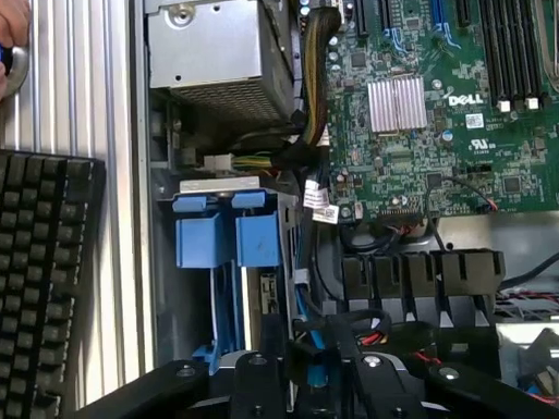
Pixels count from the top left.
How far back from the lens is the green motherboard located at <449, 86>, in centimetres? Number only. 34.5
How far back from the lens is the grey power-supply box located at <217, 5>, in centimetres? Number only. 23.0
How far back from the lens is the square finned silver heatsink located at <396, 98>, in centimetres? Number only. 34.3
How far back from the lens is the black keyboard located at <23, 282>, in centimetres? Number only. 37.7
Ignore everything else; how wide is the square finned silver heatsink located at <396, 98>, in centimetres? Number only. 4.2
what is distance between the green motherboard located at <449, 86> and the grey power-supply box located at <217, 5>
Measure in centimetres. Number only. 20.9
